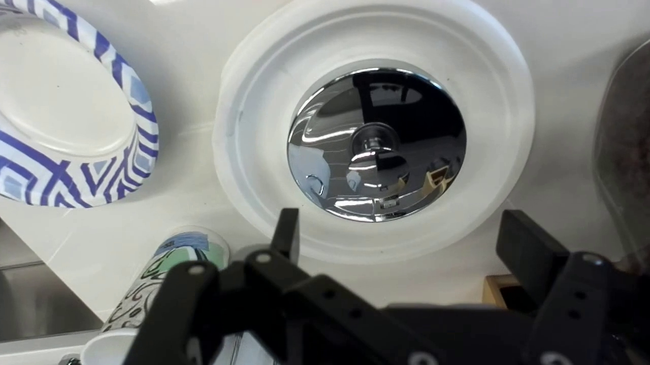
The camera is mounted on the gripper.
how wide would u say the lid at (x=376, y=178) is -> 13.0 centimeters
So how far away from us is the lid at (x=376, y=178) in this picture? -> 28.6 centimeters
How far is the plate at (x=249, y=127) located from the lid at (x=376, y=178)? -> 10.2 centimeters
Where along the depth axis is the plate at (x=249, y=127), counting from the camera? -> 26.8 centimeters
